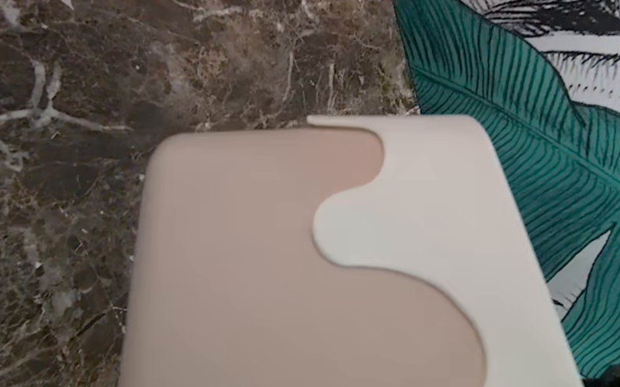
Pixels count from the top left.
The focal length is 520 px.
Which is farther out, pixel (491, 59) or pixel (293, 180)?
pixel (491, 59)
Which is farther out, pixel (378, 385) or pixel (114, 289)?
pixel (114, 289)
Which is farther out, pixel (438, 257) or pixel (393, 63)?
pixel (393, 63)
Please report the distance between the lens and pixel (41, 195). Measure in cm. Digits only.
27.6
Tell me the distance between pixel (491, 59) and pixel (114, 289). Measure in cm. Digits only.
46.9
